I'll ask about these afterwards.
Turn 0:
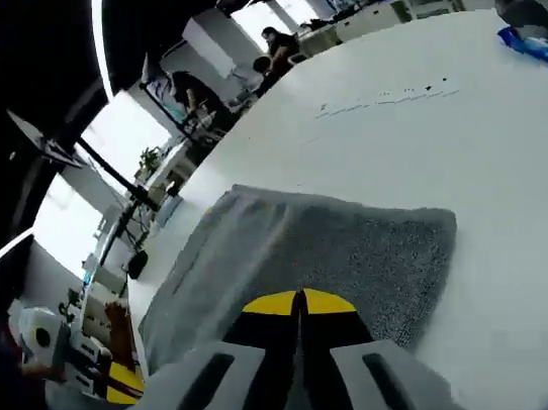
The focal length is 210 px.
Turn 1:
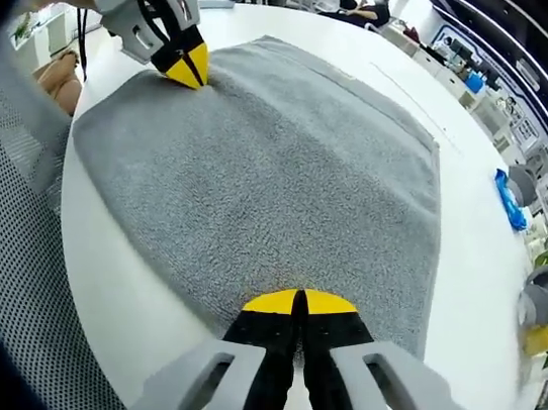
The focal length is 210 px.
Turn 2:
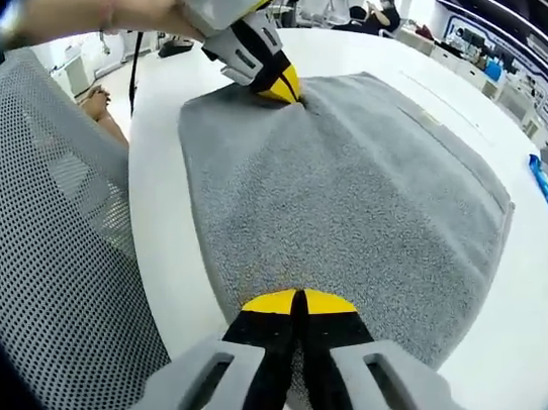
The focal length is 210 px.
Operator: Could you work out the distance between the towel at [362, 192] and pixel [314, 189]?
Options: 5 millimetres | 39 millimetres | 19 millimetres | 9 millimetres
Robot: 39 millimetres
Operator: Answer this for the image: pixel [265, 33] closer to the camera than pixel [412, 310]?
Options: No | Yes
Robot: No
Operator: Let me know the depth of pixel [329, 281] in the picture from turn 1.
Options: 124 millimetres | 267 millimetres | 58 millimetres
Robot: 124 millimetres
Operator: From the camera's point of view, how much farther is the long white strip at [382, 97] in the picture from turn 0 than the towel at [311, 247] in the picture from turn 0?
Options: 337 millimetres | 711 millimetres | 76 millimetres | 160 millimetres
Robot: 76 millimetres
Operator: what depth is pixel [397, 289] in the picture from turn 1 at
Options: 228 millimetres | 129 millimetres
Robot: 129 millimetres
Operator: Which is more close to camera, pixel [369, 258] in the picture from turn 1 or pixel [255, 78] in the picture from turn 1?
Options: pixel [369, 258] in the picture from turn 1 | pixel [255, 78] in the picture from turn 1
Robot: pixel [369, 258] in the picture from turn 1
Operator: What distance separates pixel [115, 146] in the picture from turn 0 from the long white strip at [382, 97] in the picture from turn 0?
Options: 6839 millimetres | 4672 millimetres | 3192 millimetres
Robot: 4672 millimetres
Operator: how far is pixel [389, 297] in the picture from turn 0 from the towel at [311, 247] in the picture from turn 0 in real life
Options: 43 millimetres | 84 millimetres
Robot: 84 millimetres
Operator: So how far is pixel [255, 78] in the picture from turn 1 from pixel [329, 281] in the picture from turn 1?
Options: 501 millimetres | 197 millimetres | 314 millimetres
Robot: 197 millimetres
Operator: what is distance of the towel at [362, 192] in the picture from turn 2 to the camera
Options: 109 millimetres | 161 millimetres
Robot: 161 millimetres
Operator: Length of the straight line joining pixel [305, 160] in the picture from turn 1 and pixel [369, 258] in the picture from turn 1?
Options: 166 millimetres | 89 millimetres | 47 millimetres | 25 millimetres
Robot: 89 millimetres
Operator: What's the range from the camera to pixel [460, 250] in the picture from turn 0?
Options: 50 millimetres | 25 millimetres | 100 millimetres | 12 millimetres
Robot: 100 millimetres
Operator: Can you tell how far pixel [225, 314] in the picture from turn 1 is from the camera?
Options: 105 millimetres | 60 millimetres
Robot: 105 millimetres
